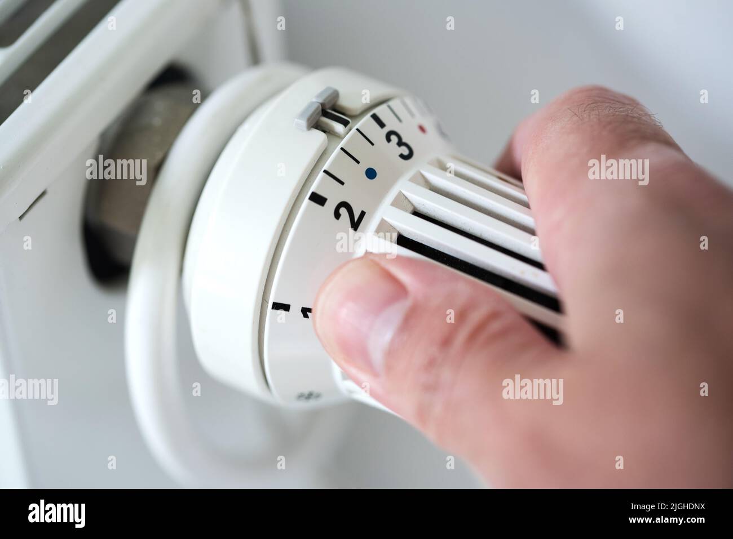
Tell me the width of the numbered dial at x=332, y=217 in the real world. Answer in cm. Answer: Approx. 5.2 centimeters.
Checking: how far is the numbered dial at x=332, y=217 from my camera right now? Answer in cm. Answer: Approx. 16.7 centimeters.
